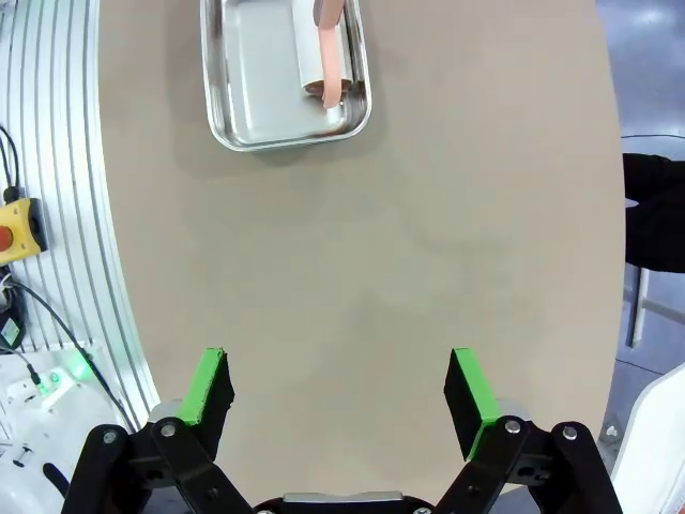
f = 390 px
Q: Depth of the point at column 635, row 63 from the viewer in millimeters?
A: about 1301 millimetres
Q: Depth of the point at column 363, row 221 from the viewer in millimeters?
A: about 365 millimetres
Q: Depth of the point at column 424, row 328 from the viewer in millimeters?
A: about 397 millimetres
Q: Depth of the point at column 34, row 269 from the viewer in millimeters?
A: about 451 millimetres
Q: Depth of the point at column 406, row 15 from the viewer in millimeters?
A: about 331 millimetres
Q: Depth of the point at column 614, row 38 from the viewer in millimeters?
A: about 1266 millimetres
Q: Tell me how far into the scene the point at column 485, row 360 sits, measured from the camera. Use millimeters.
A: about 419 millimetres
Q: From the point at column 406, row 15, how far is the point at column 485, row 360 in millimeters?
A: about 385 millimetres
